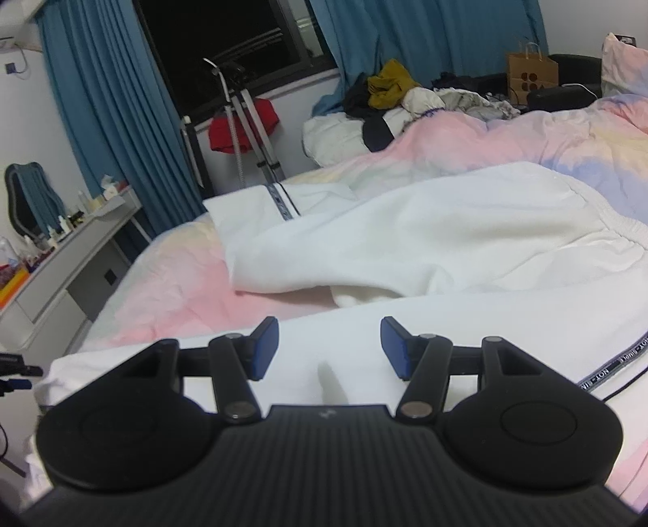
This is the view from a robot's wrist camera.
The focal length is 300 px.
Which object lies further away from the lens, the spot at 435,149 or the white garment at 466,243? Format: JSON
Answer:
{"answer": "spot at 435,149"}
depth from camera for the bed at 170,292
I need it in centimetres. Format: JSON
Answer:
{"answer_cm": 45.9}
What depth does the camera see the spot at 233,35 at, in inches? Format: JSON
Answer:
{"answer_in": 56.1}
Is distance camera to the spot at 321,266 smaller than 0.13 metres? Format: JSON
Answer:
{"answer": false}
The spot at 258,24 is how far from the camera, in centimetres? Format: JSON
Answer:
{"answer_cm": 140.0}
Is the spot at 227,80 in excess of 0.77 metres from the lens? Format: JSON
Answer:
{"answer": true}
